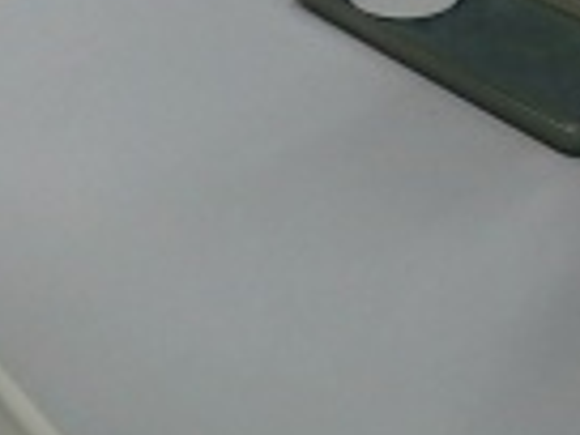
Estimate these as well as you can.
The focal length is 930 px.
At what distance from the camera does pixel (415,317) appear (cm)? 26.4 cm
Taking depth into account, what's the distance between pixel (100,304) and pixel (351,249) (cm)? 7.8 cm
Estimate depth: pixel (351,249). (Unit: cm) 28.7 cm
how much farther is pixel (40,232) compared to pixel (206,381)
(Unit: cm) 5.2 cm
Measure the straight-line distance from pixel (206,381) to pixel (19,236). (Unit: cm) 9.1 cm
